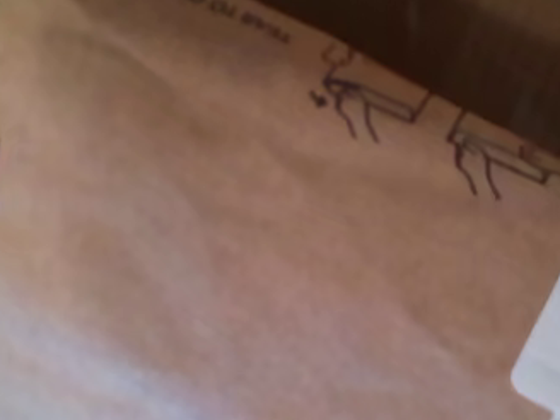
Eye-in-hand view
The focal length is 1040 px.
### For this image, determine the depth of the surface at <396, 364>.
That's 6.4 inches.

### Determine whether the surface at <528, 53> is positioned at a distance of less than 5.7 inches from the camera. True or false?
false

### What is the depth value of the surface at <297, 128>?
Its depth is about 6.3 inches.

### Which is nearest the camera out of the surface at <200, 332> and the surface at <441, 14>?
The surface at <200, 332> sits closer.

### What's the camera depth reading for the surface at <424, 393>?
About 6.4 inches.

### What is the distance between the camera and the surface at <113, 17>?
Estimated at 6.6 inches.

